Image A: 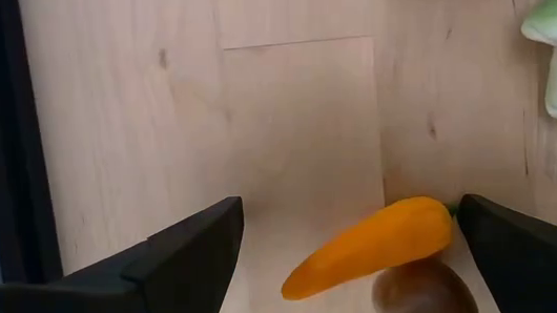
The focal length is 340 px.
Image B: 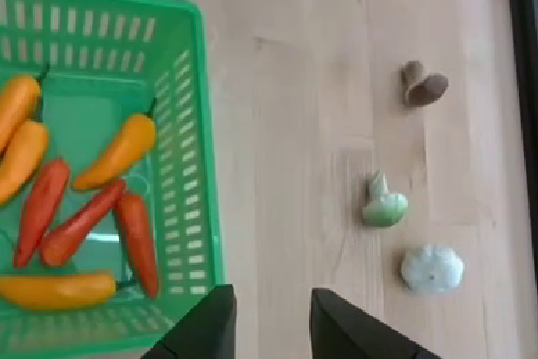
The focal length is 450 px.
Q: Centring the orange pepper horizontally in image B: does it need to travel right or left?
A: right
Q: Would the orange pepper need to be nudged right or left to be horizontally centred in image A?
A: left
